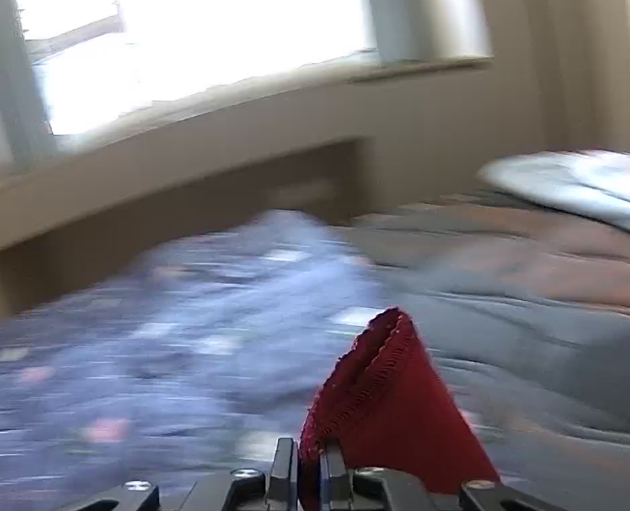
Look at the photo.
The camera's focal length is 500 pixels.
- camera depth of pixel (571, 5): 1.5 metres
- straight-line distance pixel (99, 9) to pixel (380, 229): 1.6 metres
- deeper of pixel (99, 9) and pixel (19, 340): pixel (99, 9)
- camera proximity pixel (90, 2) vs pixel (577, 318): pixel (577, 318)
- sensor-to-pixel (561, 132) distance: 1.6 metres
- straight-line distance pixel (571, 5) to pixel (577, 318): 1.5 metres
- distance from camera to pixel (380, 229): 1.1 metres
